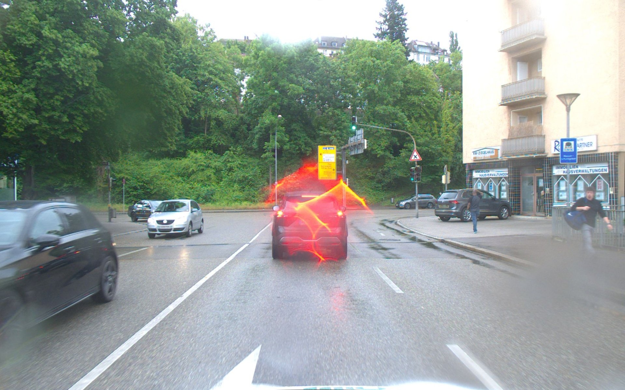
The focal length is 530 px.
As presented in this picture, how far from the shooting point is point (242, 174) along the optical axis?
60.3 meters

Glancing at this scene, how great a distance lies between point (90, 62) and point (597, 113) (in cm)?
2215

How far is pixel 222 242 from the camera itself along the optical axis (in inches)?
685

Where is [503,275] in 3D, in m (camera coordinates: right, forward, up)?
(3.61, 10.21, -1.56)

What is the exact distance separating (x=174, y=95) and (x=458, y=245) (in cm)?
1495

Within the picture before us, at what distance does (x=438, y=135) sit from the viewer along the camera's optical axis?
68.2m

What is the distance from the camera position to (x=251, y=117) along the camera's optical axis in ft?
212

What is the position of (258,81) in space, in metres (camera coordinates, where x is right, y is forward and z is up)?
(-6.47, 58.02, 11.65)

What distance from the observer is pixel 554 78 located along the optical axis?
26.5 metres

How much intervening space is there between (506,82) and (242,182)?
37.4m

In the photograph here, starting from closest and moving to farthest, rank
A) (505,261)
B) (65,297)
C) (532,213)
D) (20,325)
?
(20,325) < (65,297) < (505,261) < (532,213)

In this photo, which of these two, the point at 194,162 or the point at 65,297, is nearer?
the point at 65,297

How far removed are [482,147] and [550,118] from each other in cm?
537

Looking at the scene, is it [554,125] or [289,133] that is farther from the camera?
[289,133]

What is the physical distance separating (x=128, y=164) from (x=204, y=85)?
46.7ft

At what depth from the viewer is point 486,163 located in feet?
103

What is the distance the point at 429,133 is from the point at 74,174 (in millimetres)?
43728

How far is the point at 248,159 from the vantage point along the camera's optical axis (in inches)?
2585

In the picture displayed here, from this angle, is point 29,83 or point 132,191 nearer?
point 29,83

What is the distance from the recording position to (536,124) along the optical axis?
96.8ft

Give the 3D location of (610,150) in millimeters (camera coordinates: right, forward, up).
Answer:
(13117, 23527, 1769)

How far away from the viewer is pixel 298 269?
11.2 m

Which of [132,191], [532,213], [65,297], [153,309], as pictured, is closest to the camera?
[65,297]
